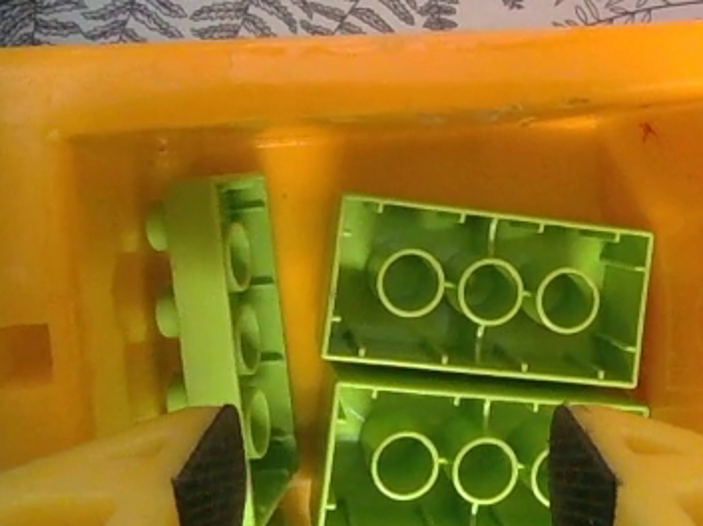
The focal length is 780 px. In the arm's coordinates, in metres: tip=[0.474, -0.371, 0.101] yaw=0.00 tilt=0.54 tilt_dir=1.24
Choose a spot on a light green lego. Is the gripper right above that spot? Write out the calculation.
Light green lego: pixel (439, 287)
Where the gripper would land: (340, 356)
Error right in the picture ≈ 0.019 m
Error up in the picture ≈ 0.012 m
Picture right, in the arm's axes = (cos(yaw), sin(yaw)) = (cos(0.00), sin(0.00)) = (1.000, 0.000)
Picture up, in the arm's axes = (-sin(yaw), cos(yaw)) = (0.000, 1.000)
Move = error right × picture right + error up × picture up = 0.019 × (1.000, 0.000) + 0.012 × (0.000, 1.000) = (0.019, 0.012) m
New position = tip + move = (0.474, -0.371) + (0.019, 0.012) = (0.493, -0.359) m
Distance to move = √(0.019² + 0.012²) = 0.022 m
Lined up (within 0.02 m)? 0.022 ≥ 0.02, so no
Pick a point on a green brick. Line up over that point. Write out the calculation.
Green brick: pixel (435, 457)
Where the gripper would land: (340, 356)
Error right in the picture ≈ 0.017 m
Error up in the picture ≈ -0.020 m
Picture right, in the arm's axes = (cos(yaw), sin(yaw)) = (cos(0.00), sin(0.00)) = (1.000, 0.000)
Picture up, in the arm's axes = (-sin(yaw), cos(yaw)) = (0.000, 1.000)
Move = error right × picture right + error up × picture up = 0.017 × (1.000, 0.000) + (-0.020) × (0.000, 1.000) = (0.017, -0.020) m
New position = tip + move = (0.474, -0.371) + (0.017, -0.020) = (0.491, -0.391) m
Distance to move = √(0.017² + (-0.020)²) = 0.026 m
Lined up to begin with (within 0.02 m)? 0.026 ≥ 0.02, so no
